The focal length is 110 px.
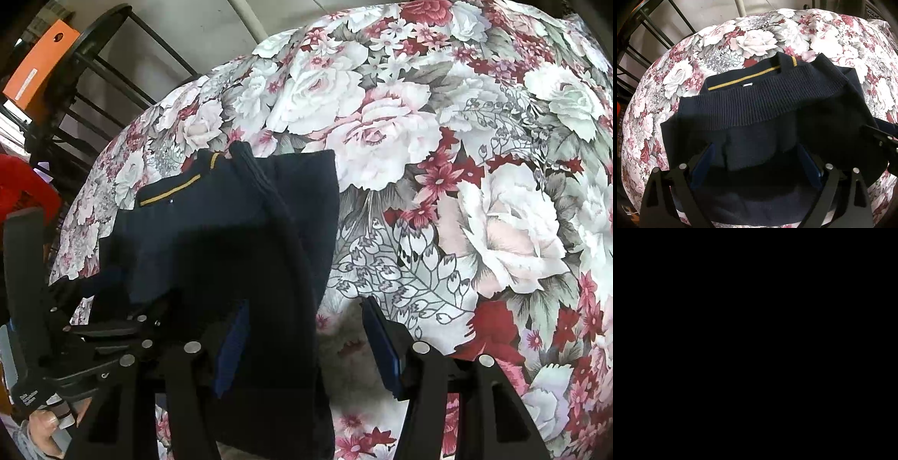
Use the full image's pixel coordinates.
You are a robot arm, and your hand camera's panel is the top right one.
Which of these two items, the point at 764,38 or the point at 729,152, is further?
the point at 764,38

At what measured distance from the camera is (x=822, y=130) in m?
0.11

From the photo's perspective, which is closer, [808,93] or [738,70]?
[808,93]

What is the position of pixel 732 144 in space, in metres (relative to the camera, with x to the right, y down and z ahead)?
(-0.029, 0.037, 0.131)

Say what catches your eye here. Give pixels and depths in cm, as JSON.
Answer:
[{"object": "small navy knit sweater", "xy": [761, 112], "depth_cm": 13.3}]

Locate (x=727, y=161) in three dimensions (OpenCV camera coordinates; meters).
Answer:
(-0.036, 0.058, 0.126)

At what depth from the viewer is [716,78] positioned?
0.16 meters

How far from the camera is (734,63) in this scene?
0.17 m

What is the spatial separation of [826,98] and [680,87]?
0.27 metres

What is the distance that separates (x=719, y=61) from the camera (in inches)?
6.89

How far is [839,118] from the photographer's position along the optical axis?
10.8 cm

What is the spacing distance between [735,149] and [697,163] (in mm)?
58

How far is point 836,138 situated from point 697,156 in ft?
0.51

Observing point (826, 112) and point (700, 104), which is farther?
point (700, 104)

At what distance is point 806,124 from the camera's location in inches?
4.69

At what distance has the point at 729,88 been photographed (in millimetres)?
154

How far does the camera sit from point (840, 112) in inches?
4.29

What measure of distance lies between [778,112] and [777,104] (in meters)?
0.01
